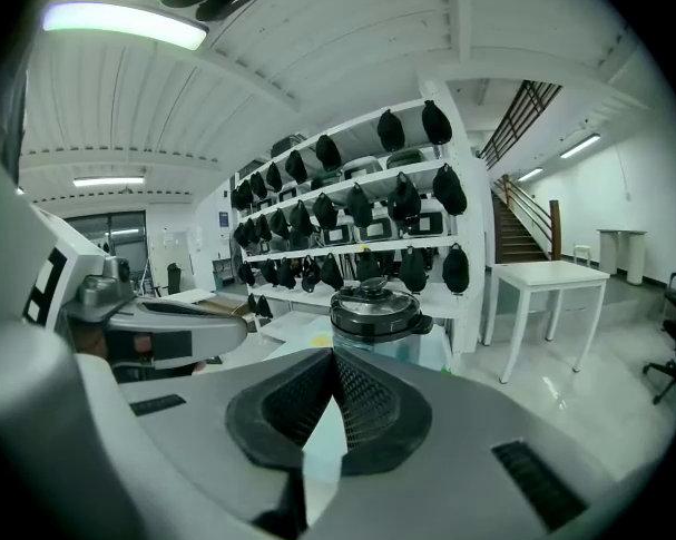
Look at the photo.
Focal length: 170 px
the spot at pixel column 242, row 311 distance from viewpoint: 2.73 metres.
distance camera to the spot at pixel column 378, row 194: 1.33 metres.
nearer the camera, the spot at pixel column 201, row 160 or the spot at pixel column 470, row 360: The spot at pixel column 470, row 360.
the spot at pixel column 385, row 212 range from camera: 1.13 metres.
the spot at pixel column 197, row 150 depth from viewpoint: 1.92 metres.
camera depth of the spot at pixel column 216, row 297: 3.45 metres.
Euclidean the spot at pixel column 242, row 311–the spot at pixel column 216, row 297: 1.36 metres.
